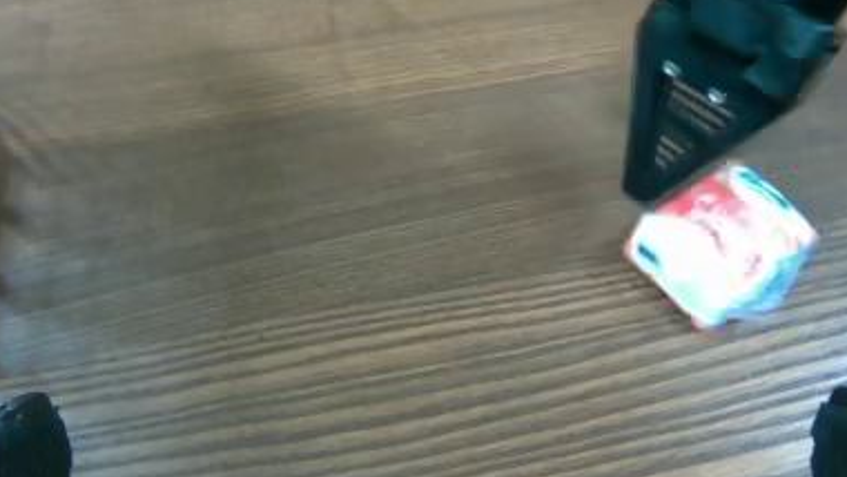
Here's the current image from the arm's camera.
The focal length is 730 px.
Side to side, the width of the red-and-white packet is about 0.07 meters.
